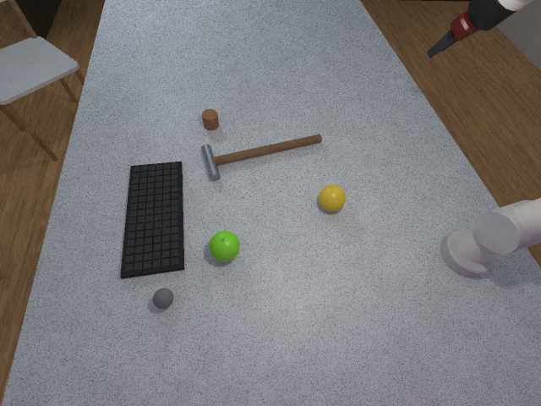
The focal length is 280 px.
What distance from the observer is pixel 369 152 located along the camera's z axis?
843mm

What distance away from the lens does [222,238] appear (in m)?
0.59

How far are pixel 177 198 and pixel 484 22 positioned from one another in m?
0.71

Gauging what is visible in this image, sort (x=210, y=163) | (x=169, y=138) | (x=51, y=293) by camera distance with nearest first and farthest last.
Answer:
(x=51, y=293) → (x=210, y=163) → (x=169, y=138)

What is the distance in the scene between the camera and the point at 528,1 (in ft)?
1.48

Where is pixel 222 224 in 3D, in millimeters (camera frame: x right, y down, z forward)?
(-116, 52, 688)

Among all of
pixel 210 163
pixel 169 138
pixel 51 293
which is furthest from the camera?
pixel 169 138

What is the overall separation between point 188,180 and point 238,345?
420 millimetres

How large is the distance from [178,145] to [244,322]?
0.52m

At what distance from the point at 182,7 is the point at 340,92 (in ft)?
2.63

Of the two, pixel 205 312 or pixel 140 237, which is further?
pixel 140 237

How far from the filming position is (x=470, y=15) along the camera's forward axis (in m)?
0.51

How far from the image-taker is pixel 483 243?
575 mm

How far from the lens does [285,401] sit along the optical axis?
20.16 inches

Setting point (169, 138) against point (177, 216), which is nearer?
point (177, 216)

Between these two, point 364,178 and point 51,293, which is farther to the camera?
point 364,178

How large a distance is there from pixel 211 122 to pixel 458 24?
60.5cm

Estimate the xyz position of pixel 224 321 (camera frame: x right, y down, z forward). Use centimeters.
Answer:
(-9.4, 24.1, 57.5)

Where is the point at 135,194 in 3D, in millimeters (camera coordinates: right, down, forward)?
(-332, -22, 696)

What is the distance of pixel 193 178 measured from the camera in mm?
752

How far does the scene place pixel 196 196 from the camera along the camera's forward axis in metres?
0.72

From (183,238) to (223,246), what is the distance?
4.63 inches

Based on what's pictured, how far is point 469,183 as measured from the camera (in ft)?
2.65
